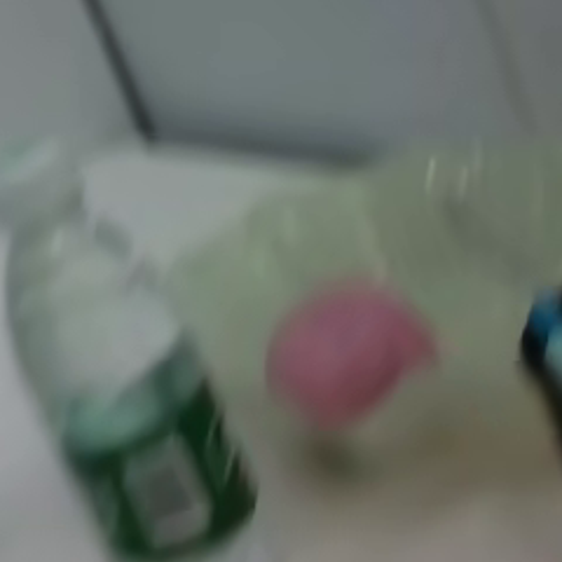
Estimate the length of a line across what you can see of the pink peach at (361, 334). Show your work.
Actual size ≈ 5.9 cm
Endpoints: (291, 405), (399, 297)
Apparent size = √((399 − 291)² + (405 − 297)²) = 153 px
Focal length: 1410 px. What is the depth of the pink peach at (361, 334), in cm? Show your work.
Distance = focal length × actual size ÷ apparent size = 1410 × 5.9 ÷ 153 = 54.4 cm
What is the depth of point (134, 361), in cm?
46.0
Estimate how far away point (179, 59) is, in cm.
94.5
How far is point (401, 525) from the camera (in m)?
0.50
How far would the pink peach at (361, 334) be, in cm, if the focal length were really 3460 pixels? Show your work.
Distance = focal length × actual size ÷ apparent size = 3460 × 5.9 ÷ 153 = 133.4 cm
